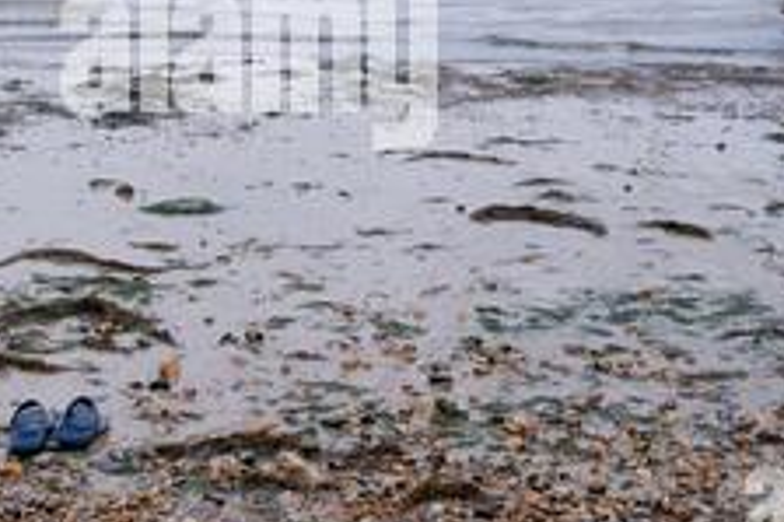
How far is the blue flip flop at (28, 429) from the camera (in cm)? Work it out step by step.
Opposite edges: (30, 399), (30, 457)
Physical size ≈ 18.6 cm
Size in the image = 457 − 399 = 58 px
Focal length ≈ 1480 px
Depth = focal length × physical size ÷ size in the image = 1480 × 18.6 ÷ 58 = 474.6 cm
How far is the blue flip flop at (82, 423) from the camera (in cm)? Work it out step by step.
Opposite edges: (78, 396), (78, 451)
Physical size ≈ 17.6 cm
Size in the image = 451 − 396 = 55 px
Depth = focal length × physical size ÷ size in the image = 1480 × 17.6 ÷ 55 = 473.6 cm
